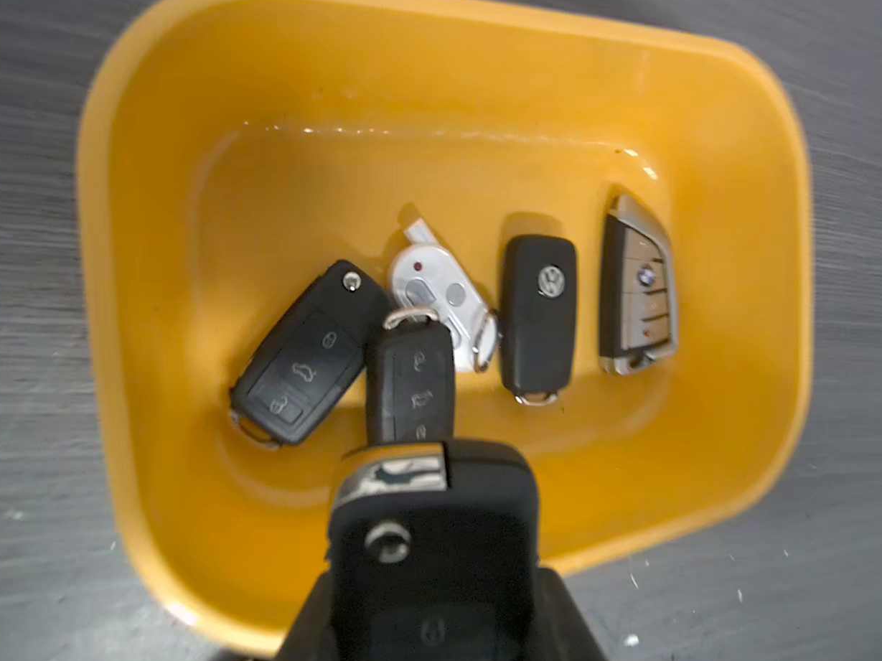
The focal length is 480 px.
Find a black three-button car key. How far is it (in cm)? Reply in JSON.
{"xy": [302, 371], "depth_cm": 15.9}
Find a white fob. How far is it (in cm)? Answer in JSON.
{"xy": [431, 281], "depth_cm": 18.3}
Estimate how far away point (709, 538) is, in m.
0.27
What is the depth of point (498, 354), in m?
0.21
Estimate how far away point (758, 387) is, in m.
0.20
